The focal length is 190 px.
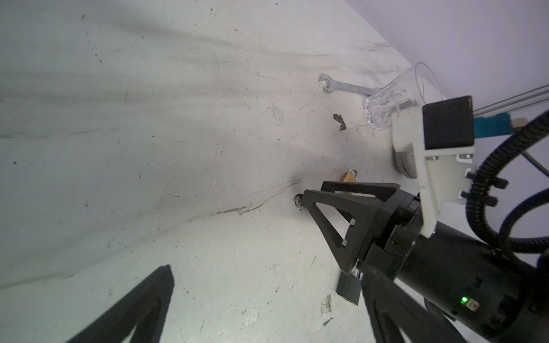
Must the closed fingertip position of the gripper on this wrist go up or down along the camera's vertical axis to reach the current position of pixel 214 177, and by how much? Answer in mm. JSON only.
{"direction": "up", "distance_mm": 42}

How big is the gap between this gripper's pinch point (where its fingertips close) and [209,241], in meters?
0.109

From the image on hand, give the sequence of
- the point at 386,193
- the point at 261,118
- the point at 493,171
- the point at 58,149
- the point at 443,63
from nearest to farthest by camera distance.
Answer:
the point at 493,171 < the point at 58,149 < the point at 386,193 < the point at 261,118 < the point at 443,63

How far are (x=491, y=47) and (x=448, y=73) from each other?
85 millimetres

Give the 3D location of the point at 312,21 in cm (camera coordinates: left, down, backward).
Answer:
(-7.5, -24.1, -33.6)

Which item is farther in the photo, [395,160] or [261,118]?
[395,160]

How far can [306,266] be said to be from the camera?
23.2 centimetres

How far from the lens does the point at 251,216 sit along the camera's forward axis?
0.693ft

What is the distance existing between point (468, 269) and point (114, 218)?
10.38 inches

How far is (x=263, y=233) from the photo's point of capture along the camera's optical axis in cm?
21.4

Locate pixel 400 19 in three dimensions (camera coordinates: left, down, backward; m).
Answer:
(-0.298, -0.317, -0.439)

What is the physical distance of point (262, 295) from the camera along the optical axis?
200mm

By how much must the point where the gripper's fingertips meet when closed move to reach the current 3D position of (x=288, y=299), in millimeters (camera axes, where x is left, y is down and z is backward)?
(-21, 84, -119)

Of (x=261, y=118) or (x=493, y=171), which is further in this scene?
(x=261, y=118)

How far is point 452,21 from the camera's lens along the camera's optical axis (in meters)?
0.425

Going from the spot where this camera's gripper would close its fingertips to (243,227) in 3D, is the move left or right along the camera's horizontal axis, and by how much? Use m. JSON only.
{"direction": "left", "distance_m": 0.027}

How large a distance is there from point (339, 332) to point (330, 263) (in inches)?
2.91

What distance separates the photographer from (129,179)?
0.541 feet

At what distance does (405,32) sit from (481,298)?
0.541 m

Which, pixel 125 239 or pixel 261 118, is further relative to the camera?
pixel 261 118

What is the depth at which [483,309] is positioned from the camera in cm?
12.4

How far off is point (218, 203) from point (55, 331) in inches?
5.25

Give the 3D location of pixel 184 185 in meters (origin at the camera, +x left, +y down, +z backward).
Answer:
(0.082, 0.015, -0.185)

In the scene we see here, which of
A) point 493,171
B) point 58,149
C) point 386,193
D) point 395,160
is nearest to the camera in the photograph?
point 493,171

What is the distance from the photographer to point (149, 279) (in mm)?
83

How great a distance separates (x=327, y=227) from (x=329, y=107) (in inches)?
7.68

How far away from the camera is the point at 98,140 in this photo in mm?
160
